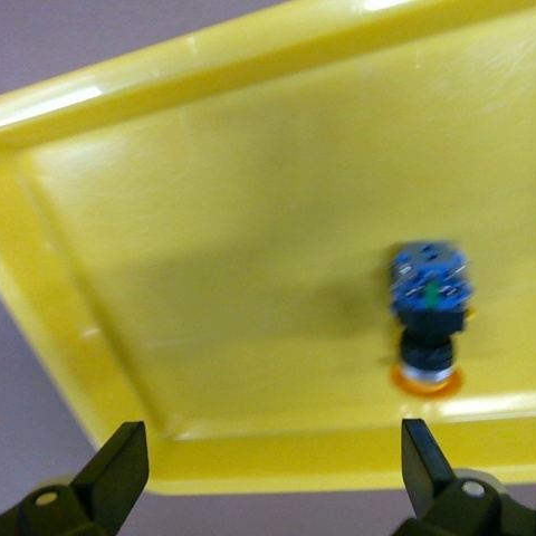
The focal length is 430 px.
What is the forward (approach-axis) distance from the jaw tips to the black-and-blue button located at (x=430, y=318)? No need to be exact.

4 cm

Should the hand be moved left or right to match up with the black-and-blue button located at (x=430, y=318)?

Right

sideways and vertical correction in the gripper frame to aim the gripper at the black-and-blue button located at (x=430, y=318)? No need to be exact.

Right by 7 cm / up by 3 cm

